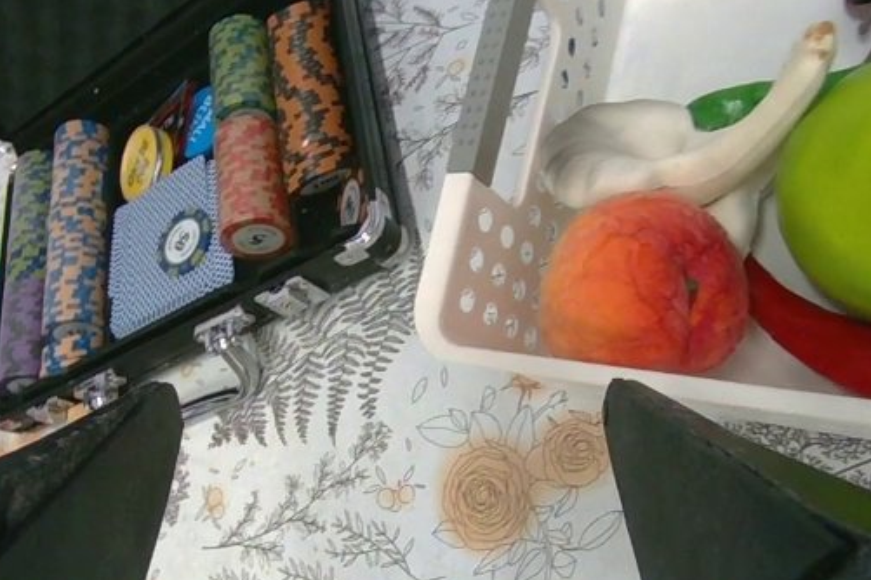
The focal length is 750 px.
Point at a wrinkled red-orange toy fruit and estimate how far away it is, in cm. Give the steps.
Position in the image: (645, 311)
Opposite edges: (544, 272), (747, 289)
Span in pixels = √((747 - 544)² + (289 - 272)²) = 204 px
Physical span ≈ 6.1 cm
Depth = focal length · physical span / span in pixels = 750 · 6.1 / 204 = 22.4 cm
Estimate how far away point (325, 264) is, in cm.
34.7
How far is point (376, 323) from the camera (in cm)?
36.3
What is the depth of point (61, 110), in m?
0.520
